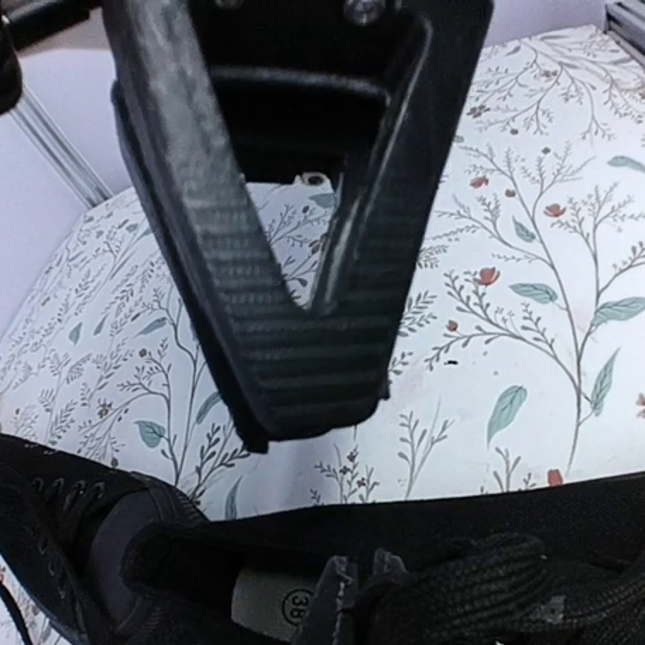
I need the image direction: is the flowered table cover at (611,314) up or down from the shoe at (59,514) in this shot? up
Toward which side of the frame must the flowered table cover at (611,314) be moved to get to the shoe at (59,514)? Say left or right. left
